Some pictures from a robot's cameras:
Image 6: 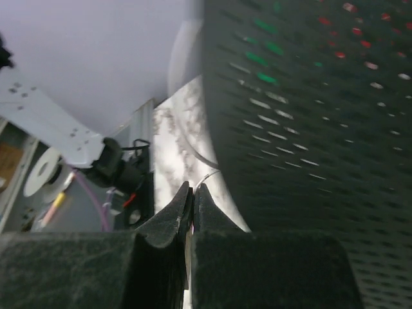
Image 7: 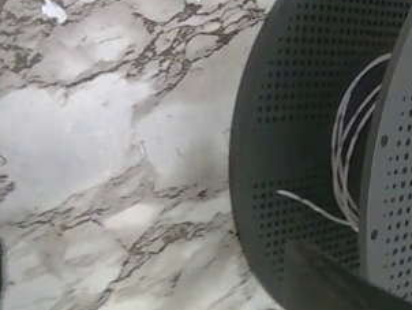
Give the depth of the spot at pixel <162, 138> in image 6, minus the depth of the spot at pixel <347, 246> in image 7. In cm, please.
35.6
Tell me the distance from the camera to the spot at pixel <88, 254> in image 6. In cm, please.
3.2
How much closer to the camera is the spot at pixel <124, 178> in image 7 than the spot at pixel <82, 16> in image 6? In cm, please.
38.3
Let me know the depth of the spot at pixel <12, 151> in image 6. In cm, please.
220.6
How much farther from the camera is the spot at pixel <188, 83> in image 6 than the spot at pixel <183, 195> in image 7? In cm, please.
46.4
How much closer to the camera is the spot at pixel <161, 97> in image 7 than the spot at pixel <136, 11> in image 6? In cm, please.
38.8
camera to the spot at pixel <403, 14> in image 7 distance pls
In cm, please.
26.3
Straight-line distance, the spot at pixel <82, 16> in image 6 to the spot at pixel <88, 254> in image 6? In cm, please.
69.7
